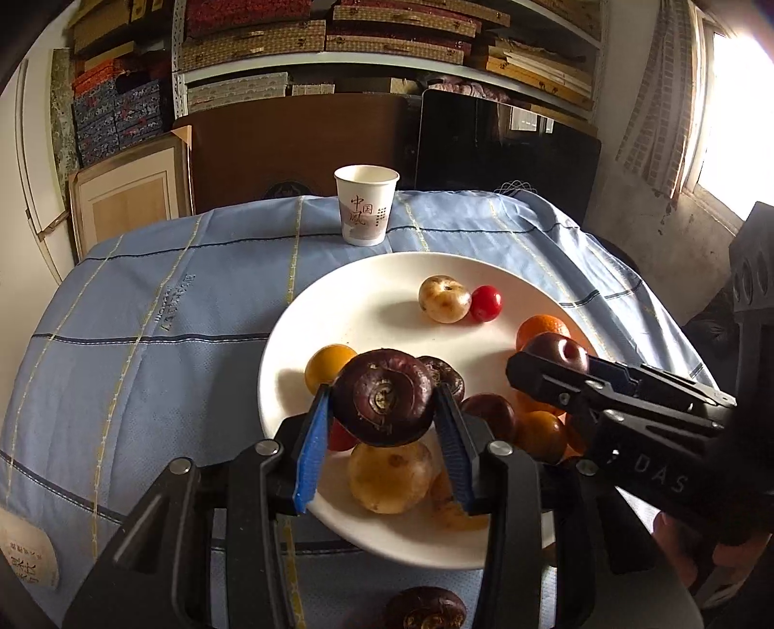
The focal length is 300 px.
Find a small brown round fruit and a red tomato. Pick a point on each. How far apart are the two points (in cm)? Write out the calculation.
Small brown round fruit: pixel (444, 300), depth ≈ 23.2 cm
Red tomato: pixel (484, 300), depth ≈ 24.1 cm
Difference in the image plane ≈ 3.7 cm
Depth difference = 24.1 − 23.2 = 0.9 cm
Straight-line distance = √(difference in the image plane² + depth difference²) = √(3.7² + 0.9²) = 3.8 cm
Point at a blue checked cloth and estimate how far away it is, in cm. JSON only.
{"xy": [138, 372], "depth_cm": 18.9}
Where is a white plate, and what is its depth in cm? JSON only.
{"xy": [364, 304], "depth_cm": 25.0}
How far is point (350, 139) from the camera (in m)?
0.954
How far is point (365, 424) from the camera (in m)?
0.106
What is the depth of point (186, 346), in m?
0.217
